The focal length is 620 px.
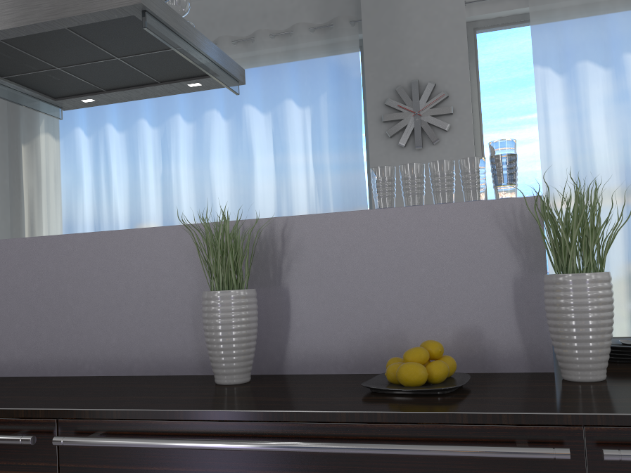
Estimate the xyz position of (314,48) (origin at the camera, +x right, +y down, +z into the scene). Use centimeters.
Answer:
(-1, -147, 490)

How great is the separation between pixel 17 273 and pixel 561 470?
66.3 inches

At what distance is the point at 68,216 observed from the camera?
17.7ft

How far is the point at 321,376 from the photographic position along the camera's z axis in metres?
1.68

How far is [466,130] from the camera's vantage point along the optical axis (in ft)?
14.7

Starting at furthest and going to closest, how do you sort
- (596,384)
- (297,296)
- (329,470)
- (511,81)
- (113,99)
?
(511,81) > (113,99) > (297,296) > (596,384) > (329,470)

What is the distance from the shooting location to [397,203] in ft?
15.0

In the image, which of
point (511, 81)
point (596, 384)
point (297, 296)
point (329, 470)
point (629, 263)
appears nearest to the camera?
point (329, 470)

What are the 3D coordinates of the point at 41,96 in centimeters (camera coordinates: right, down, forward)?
(-127, -65, 289)

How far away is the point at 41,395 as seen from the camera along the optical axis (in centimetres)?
159

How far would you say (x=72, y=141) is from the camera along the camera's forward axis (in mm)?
5439

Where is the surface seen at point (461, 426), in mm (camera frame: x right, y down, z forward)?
(272, 356, 1164)

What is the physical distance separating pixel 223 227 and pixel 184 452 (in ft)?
1.90

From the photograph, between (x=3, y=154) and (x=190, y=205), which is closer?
(x=190, y=205)

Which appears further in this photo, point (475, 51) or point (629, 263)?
point (475, 51)

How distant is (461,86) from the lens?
4.50m

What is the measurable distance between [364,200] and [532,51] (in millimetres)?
1648

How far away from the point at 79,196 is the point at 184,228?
3.94m

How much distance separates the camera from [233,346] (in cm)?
160

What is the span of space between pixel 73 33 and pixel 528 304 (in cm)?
179

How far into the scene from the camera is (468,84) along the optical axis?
449 centimetres

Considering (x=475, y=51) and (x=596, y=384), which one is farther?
(x=475, y=51)

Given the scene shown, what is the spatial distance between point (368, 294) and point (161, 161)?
3.82 metres
